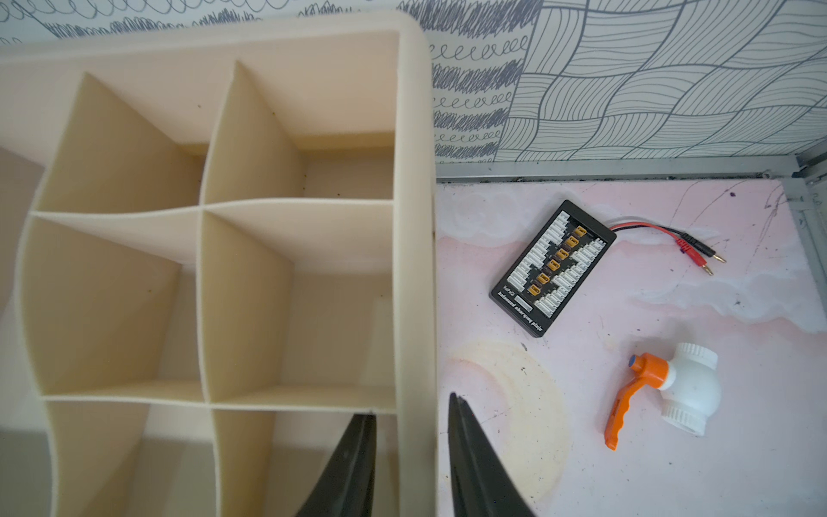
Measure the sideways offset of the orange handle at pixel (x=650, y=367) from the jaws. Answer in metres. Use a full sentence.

The lateral move that lines the hand up with the orange handle at pixel (x=650, y=367) is 0.235 metres to the right.

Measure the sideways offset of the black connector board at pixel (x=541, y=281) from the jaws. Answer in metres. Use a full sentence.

The lateral move that lines the hand up with the black connector board at pixel (x=541, y=281) is 0.145 metres to the right.

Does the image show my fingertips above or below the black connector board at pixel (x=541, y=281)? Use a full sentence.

The fingertips appear below the black connector board at pixel (x=541, y=281) in the image.

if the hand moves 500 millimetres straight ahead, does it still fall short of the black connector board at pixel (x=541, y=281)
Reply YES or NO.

NO

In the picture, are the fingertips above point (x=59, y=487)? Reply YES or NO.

YES.

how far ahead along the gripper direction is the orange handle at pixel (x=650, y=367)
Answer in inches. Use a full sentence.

The fingertips would draw even with the orange handle at pixel (x=650, y=367) after a forward move of 5.8 inches.

